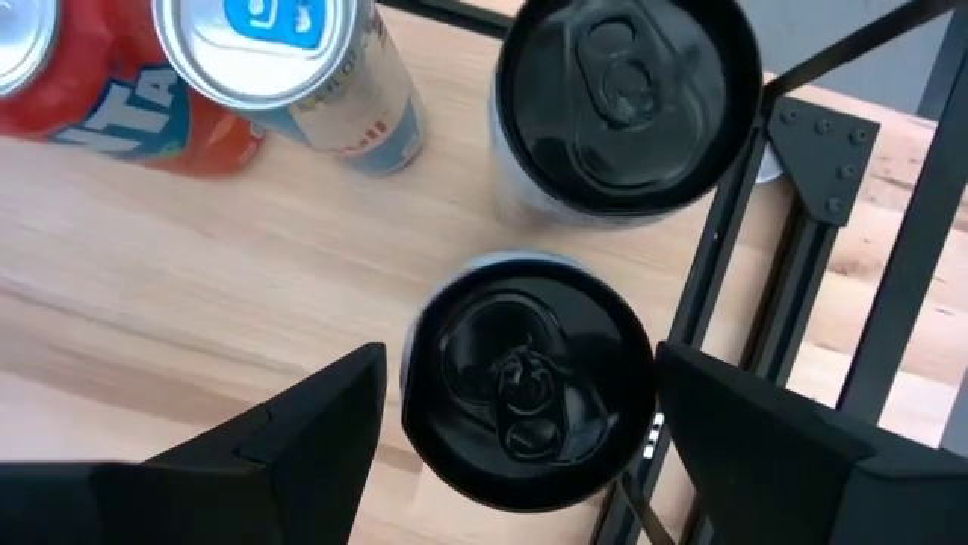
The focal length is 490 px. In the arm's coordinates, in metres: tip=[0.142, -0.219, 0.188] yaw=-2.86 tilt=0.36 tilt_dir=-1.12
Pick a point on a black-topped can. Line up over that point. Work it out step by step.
Black-topped can: pixel (623, 108)
Going straight down, the gripper lands at: (528, 356)
Gap right in the picture ~ 0.019 m
Gap up in the picture ~ 0.053 m
Picture right, in the arm's axes = (cos(yaw), sin(yaw)) = (cos(-2.86), sin(-2.86)) = (-0.961, -0.278)
Picture up, in the arm's axes = (-sin(yaw), cos(yaw)) = (0.278, -0.961)
Move = gap right * picture right + gap up * picture up = 0.019 * (-0.961, -0.278) + 0.053 * (0.278, -0.961) = (-0.004, -0.056) m
New position = tip + move = (0.142, -0.219) + (-0.004, -0.056) = (0.138, -0.275) m
Length of the move = sqrt((-0.004)**2 + (-0.056)**2) = 0.056 m
Already lined up (within 0.02 m)? 0.056 >= 0.02, so no
